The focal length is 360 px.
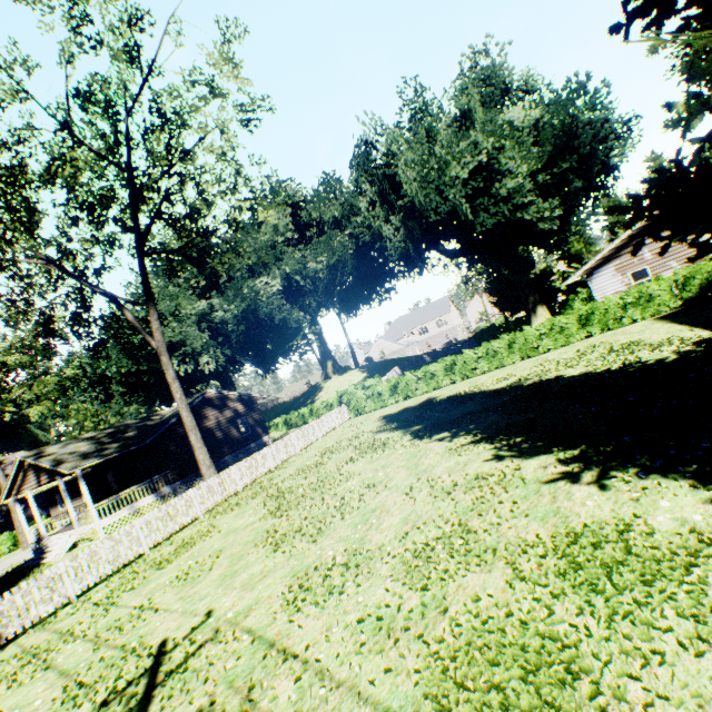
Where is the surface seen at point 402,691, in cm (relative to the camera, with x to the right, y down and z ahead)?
(51, 372, 395)

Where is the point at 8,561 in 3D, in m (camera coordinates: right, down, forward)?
(-28.26, 16.68, 28.94)

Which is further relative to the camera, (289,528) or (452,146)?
(452,146)

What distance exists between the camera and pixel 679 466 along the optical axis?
227 inches

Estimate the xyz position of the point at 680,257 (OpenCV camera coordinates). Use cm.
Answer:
(1913, -581, 2100)

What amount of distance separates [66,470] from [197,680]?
2008cm

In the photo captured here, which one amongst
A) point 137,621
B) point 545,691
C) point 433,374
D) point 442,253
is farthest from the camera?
point 442,253

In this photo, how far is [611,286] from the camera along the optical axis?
23188 millimetres

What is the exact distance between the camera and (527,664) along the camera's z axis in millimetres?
3678

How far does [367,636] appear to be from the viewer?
4.96 metres

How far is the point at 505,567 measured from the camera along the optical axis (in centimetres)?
518

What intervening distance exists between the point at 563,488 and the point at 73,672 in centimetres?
1031

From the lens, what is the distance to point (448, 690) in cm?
374

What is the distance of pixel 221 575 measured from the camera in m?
8.99

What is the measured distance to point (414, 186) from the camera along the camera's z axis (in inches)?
928

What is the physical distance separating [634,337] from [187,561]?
20219 mm

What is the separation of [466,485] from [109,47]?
871 inches

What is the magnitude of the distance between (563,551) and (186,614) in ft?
25.3

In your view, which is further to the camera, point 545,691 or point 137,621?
point 137,621

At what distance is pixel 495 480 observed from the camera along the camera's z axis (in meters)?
7.91

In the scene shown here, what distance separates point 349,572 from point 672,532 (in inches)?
199

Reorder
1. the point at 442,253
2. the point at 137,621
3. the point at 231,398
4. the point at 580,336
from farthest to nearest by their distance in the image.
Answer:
1. the point at 442,253
2. the point at 231,398
3. the point at 580,336
4. the point at 137,621
